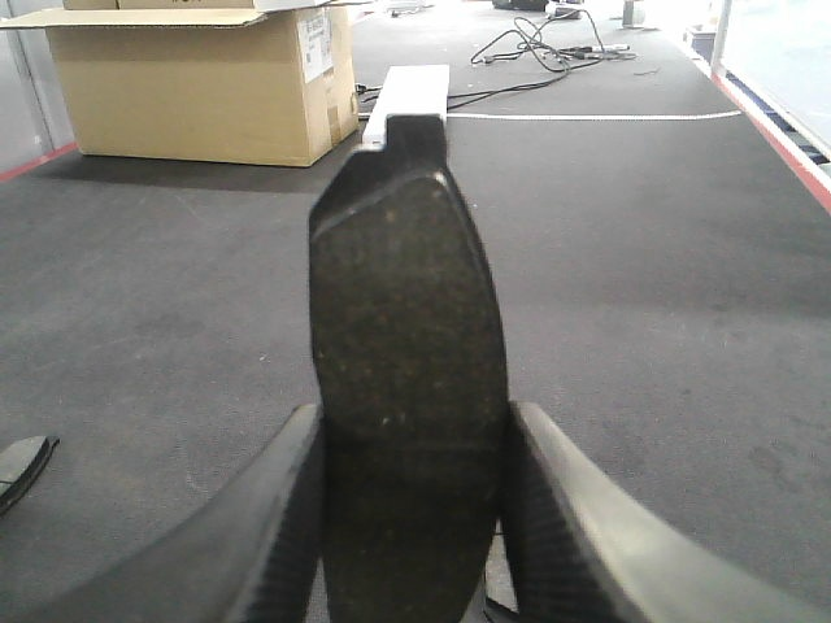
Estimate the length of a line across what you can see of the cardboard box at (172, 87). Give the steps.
Actual span ~ 51.1 cm
Edges: (63, 88), (354, 86)
Span in the image = sqrt((354 - 63)**2 + (88 - 86)**2) = 291 px
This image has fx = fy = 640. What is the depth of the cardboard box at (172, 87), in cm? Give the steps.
Distance from the camera = focal length * actual span / span in the image = 640 * 51.1 / 291 = 112.4 cm
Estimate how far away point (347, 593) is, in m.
0.12
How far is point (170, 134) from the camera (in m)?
1.14
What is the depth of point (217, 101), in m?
1.08
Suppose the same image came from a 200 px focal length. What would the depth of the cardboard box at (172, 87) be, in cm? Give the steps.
Distance from the camera = focal length * actual span / span in the image = 200 * 51.1 / 291 = 35.1 cm
